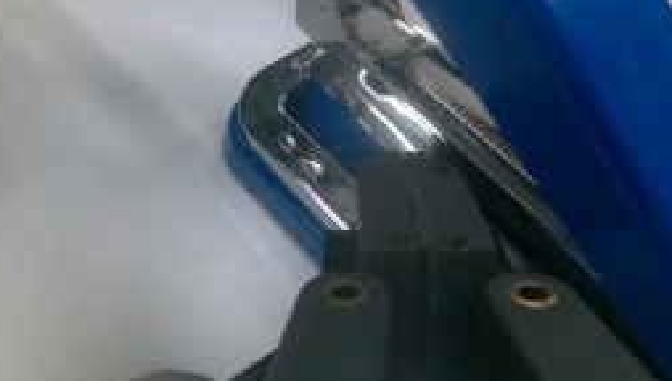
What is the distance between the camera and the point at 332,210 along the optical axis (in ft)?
0.362

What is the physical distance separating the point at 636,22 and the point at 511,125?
21 millimetres

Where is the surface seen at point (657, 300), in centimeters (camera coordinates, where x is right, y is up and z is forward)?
(4.1, -1.4, 7.3)

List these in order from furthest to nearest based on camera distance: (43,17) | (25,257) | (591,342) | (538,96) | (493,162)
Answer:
(43,17) → (25,257) → (493,162) → (538,96) → (591,342)

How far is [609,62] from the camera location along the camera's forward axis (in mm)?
71

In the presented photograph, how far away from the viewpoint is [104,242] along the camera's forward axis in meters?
0.123

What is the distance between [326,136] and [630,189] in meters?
0.062

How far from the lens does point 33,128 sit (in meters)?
0.139

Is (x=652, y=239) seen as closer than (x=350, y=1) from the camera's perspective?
Yes

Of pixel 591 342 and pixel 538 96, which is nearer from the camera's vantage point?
pixel 591 342

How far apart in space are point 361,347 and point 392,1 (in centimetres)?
8.1

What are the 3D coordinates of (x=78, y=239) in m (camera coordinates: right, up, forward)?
(-0.054, -0.010, 0.123)

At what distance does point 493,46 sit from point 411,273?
34 mm

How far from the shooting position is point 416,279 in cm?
6.5

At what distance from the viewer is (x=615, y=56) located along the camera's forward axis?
7.1cm

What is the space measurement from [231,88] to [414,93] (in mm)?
60

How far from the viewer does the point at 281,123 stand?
0.121m

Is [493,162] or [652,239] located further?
[493,162]

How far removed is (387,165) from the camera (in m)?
0.090

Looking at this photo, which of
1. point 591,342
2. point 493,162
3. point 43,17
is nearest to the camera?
point 591,342

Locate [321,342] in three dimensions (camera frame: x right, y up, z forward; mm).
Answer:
(-1, -14, 52)

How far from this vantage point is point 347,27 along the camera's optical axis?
0.362 ft

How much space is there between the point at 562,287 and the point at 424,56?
62 millimetres
